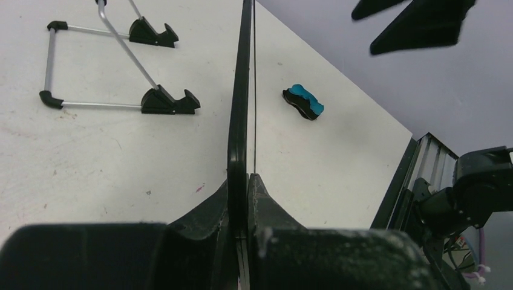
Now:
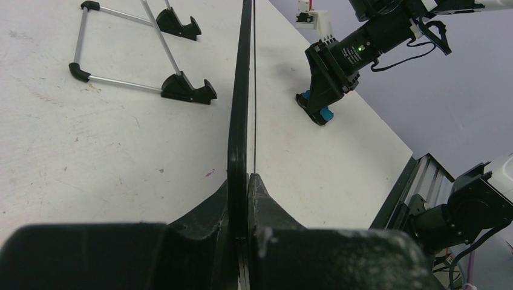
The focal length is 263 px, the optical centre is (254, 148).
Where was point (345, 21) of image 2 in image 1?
[328, 6]
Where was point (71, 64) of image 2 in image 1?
[41, 93]
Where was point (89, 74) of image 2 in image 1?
[61, 101]
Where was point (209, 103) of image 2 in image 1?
[193, 112]
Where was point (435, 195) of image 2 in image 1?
[439, 176]
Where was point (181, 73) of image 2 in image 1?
[159, 86]
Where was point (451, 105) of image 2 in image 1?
[447, 81]
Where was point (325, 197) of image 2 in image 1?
[324, 195]
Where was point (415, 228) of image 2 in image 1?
[421, 214]
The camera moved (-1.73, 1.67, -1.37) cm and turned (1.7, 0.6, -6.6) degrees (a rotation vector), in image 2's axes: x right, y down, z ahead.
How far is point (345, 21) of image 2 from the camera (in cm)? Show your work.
Same point in image 1: (328, 6)
Lens distortion: small
With the camera's turn undone = (328, 6) rotated by (-1.7, -0.6, 6.6) degrees = (339, 25)
Shift in x = 339 - 345 = -6 px, too small to triangulate
Depth by eye ~ 67.7 cm
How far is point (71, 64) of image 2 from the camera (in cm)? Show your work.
Same point in image 1: (41, 93)
Lens distortion: small
With the camera's turn undone = (41, 93) rotated by (-1.7, -0.6, 6.6) degrees = (45, 76)
Shift in x = 45 - 71 = -26 px
Pixels from centre = 45 - 254 = -209 px
Depth = (focal length * move right - pixels from centre * move ahead) / shift = (263 * (-1.73) - (-209) * (-1.37)) / (-26) = (-454.99 - 286.33) / (-26) = -741.32 / (-26) = 28.5 cm
